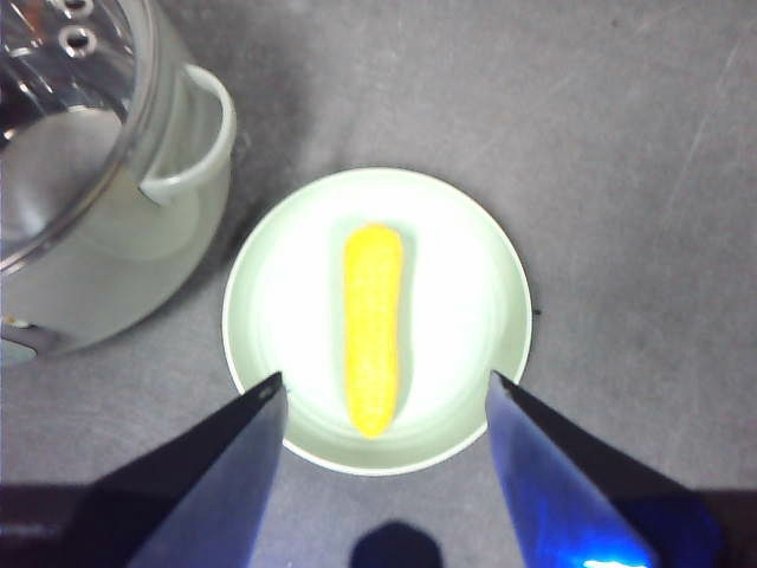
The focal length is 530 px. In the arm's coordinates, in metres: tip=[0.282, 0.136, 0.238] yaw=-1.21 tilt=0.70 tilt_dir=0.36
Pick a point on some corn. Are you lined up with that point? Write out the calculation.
Corn: at (373, 326)
Spot straight below the gripper: (383, 431)
Error right in the image ~ -0.008 m
Error up in the image ~ 0.062 m
Image right, in the arm's axes = (cos(yaw), sin(yaw)) = (cos(-1.21), sin(-1.21)) = (0.353, -0.936)
Image up, in the arm's axes = (-sin(yaw), cos(yaw)) = (0.936, 0.353)
Move = error right * image right + error up * image up = -0.008 * (0.353, -0.936) + 0.062 * (0.936, 0.353) = (0.055, 0.029) m
Goal = tip + move = (0.282, 0.136) + (0.055, 0.029) = (0.337, 0.165) m
Distance to move = sqrt(0.055**2 + 0.029**2) = 0.062 m
Lined up (within 0.02 m)? 0.062 >= 0.02, so no
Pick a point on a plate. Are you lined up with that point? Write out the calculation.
Plate: at (474, 262)
Spot straight below the gripper: (383, 431)
Error right in the image ~ 0.061 m
Error up in the image ~ 0.115 m
Image right, in the arm's axes = (cos(yaw), sin(yaw)) = (cos(-1.21), sin(-1.21)) = (0.353, -0.936)
Image up, in the arm's axes = (-sin(yaw), cos(yaw)) = (0.936, 0.353)
Move = error right * image right + error up * image up = 0.061 * (0.353, -0.936) + 0.115 * (0.936, 0.353) = (0.129, -0.017) m
Goal = tip + move = (0.282, 0.136) + (0.129, -0.017) = (0.411, 0.119) m
Distance to move = sqrt(0.129**2 + (-0.017)**2) = 0.130 m
Lined up (within 0.02 m)? 0.130 >= 0.02, so no
